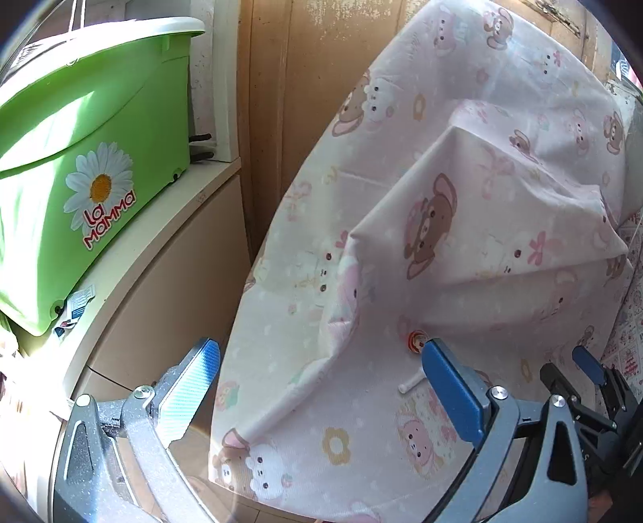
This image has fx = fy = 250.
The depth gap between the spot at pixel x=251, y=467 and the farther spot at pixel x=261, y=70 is 25.4 centimeters.
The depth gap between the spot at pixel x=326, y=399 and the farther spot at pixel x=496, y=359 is 3.6 centimeters.
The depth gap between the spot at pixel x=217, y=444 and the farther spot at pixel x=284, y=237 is 10.4 centimeters.
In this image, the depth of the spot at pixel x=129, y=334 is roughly 25.6 centimeters.
